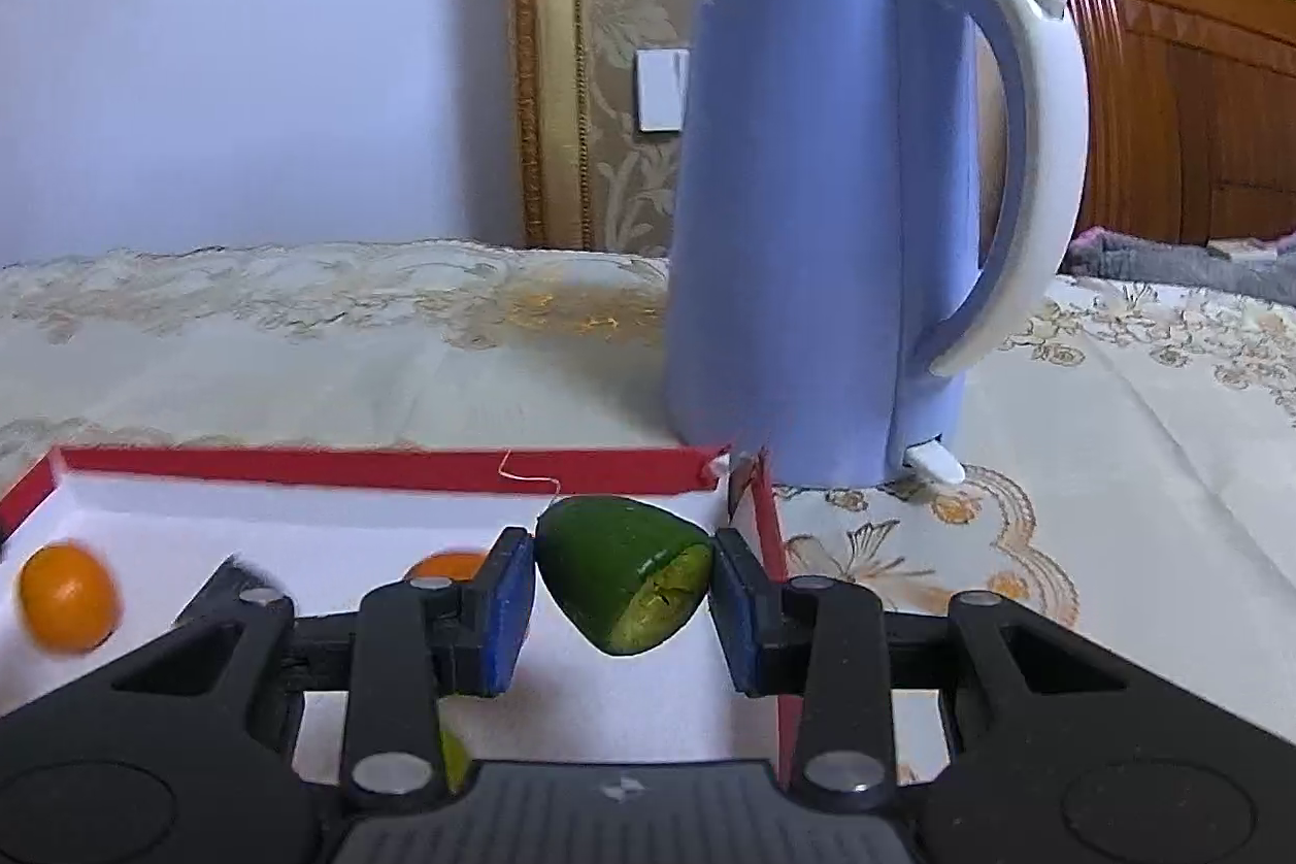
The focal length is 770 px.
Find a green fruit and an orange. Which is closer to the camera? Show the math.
Green fruit: pixel (626, 566), depth ~ 12.7 cm
Orange: pixel (64, 589), depth ~ 21.6 cm
Compare the depths: 12.7 < 21.6
Closer: green fruit
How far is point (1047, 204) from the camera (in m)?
0.220
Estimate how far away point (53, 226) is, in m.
0.879
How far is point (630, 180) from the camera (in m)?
0.848
